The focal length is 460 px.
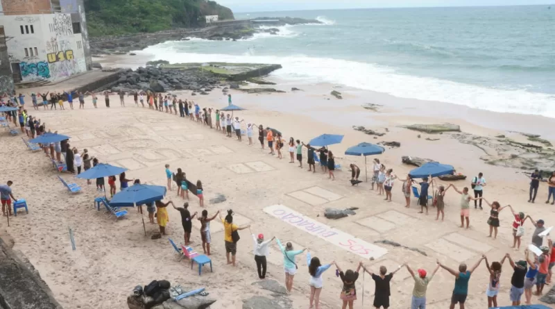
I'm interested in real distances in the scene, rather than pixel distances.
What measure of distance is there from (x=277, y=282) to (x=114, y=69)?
44.0 m

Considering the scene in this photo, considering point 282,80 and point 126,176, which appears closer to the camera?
point 126,176

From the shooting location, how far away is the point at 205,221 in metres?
11.4

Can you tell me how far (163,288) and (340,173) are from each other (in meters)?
12.1

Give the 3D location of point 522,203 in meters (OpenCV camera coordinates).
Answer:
(8.77, 1.74, 16.34)

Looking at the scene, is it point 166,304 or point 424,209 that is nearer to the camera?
point 166,304

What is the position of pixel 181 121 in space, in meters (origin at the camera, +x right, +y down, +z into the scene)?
(-5.76, -1.96, 27.34)

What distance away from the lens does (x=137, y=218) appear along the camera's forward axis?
14.0 meters

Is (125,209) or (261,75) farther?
(261,75)

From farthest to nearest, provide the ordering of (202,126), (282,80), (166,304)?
(282,80)
(202,126)
(166,304)

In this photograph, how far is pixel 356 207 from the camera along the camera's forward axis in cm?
1540

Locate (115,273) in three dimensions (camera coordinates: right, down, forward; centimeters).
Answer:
(-371, 272, 1045)

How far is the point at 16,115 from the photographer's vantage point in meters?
26.8

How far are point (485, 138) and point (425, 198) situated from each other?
11.5 metres

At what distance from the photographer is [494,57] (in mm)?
57938

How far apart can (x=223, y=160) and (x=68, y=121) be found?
10516 mm

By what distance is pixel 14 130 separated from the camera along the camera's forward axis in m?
23.6

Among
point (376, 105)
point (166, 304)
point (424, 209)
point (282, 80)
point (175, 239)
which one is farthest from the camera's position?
point (282, 80)

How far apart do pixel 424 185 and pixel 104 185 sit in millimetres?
11094

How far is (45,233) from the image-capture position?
12.5 metres

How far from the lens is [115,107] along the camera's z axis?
31375mm

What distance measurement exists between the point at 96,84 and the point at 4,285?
36236 mm

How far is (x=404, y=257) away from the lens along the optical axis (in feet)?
39.1
